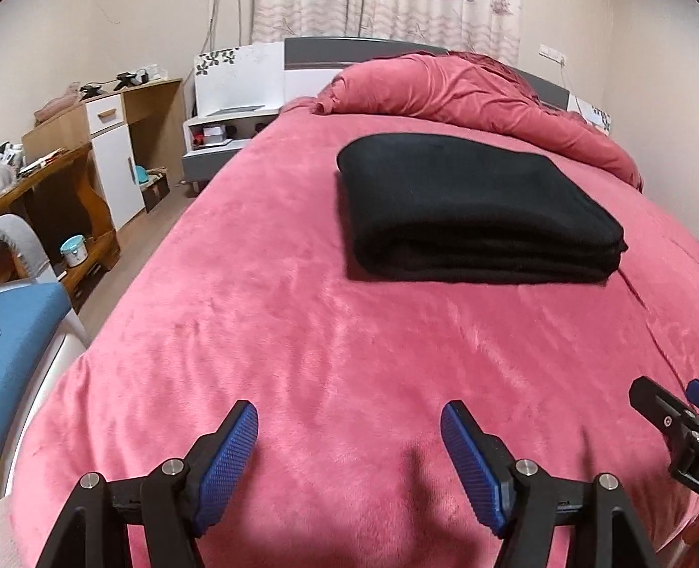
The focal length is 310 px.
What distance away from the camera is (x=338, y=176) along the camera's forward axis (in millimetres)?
424

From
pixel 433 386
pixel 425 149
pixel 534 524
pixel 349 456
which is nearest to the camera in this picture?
pixel 534 524

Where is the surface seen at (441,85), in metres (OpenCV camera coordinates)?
(0.332, -0.743, 0.954)

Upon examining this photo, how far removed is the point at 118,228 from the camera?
3.657ft

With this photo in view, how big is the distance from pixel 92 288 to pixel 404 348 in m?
1.258

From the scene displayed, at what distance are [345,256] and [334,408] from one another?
14.3 centimetres

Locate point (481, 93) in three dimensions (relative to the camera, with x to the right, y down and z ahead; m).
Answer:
(0.501, -0.748, 0.970)

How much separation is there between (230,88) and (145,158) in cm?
76.9

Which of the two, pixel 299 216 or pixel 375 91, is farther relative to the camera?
pixel 375 91

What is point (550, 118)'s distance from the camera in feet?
3.151

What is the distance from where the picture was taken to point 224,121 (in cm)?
148.8

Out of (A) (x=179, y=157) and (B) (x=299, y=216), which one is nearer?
(B) (x=299, y=216)

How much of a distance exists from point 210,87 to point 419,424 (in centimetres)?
197.3

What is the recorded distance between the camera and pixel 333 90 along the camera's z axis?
3.156ft

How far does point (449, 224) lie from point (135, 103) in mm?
1923

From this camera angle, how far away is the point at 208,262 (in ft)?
0.858

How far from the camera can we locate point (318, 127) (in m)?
0.740

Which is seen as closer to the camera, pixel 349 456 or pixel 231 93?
pixel 349 456

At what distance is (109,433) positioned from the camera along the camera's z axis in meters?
0.127

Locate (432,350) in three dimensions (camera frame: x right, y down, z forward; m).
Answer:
(0.054, 0.042, 0.193)

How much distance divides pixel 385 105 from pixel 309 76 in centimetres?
80.2

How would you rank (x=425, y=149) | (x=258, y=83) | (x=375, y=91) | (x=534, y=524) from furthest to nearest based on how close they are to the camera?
1. (x=258, y=83)
2. (x=375, y=91)
3. (x=425, y=149)
4. (x=534, y=524)

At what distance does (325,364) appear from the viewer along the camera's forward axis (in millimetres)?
181
